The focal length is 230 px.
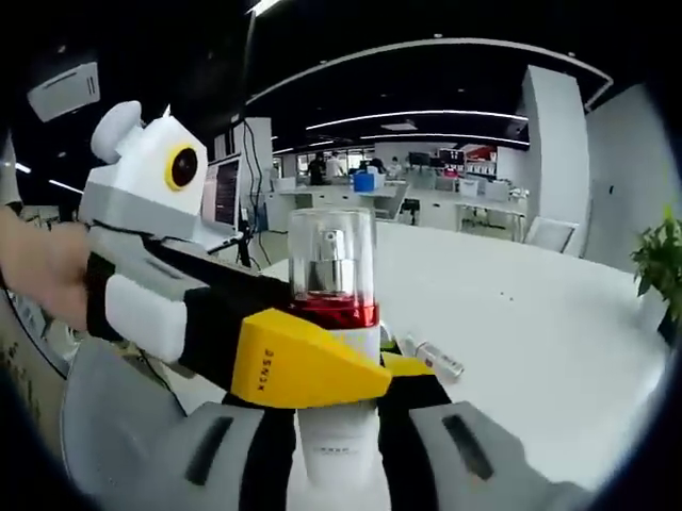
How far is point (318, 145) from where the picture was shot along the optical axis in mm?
5502

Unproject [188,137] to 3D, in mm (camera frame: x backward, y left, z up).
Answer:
(-91, 84, 66)

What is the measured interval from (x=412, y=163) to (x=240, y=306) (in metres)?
5.908

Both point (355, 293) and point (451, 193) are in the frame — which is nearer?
point (355, 293)

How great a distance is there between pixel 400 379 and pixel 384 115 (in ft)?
18.064

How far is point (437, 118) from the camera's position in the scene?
15.064 feet

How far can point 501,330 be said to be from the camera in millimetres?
350

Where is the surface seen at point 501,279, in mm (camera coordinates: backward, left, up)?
(-541, -487, -71)

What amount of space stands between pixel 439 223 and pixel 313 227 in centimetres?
244.5

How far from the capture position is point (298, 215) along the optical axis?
90 millimetres

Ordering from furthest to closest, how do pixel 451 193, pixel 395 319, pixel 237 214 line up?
pixel 451 193 → pixel 237 214 → pixel 395 319

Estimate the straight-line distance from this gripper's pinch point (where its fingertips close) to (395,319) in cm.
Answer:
33.5

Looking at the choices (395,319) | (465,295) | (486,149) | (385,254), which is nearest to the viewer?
(395,319)

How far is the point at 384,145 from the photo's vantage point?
18.614ft

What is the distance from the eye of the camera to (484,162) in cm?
498.3

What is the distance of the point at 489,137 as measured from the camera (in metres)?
4.352

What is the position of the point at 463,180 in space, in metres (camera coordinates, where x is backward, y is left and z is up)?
(-2.487, -1.621, 0.987)

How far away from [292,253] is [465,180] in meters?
3.071

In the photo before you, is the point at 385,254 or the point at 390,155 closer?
the point at 385,254

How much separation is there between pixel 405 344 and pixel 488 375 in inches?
6.32

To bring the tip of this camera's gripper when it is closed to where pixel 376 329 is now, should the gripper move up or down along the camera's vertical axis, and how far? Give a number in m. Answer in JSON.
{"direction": "up", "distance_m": 0.025}

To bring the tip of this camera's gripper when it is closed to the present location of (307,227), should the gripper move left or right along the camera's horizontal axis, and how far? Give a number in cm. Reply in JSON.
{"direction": "left", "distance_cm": 2.4}

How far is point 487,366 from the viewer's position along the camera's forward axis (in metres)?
0.279

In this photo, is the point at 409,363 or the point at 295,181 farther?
the point at 295,181

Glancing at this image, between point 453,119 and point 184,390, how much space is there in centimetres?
642.4

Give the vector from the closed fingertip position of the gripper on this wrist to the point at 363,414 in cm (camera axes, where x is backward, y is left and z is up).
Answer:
(4.3, 0.0, -1.8)

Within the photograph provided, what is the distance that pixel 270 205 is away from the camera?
3.813 meters
